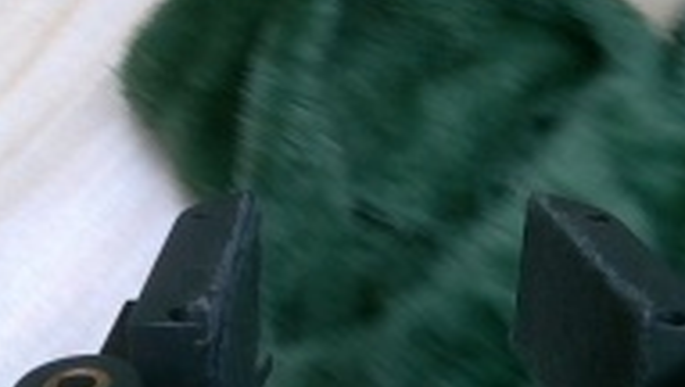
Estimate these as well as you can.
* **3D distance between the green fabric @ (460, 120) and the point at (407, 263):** 36mm
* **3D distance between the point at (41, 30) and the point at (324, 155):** 103mm
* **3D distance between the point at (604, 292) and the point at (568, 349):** 10mm
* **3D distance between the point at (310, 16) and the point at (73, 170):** 76mm
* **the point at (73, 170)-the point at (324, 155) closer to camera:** the point at (324, 155)
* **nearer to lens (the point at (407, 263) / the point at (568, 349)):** the point at (568, 349)
